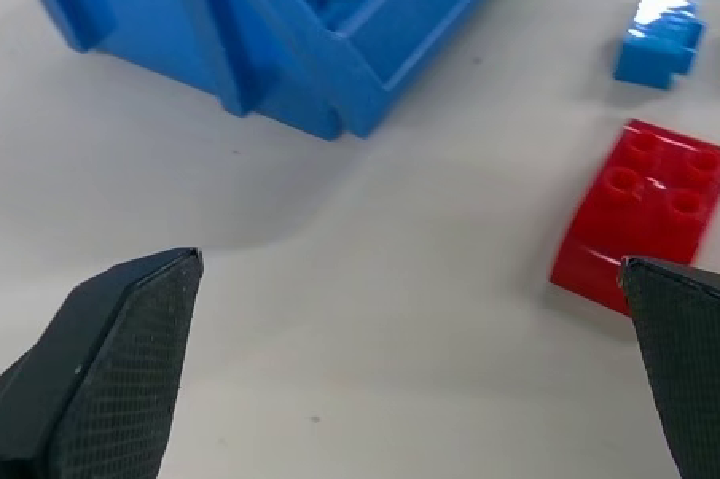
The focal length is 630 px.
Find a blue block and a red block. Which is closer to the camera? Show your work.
Blue block: at (660, 45), depth ≈ 20.9 cm
Red block: at (652, 199), depth ≈ 16.5 cm
Compare the depths: 16.5 < 20.9
Closer to the camera: red block
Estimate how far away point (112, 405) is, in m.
0.07
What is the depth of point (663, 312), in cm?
9.0
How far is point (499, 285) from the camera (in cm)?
17.3
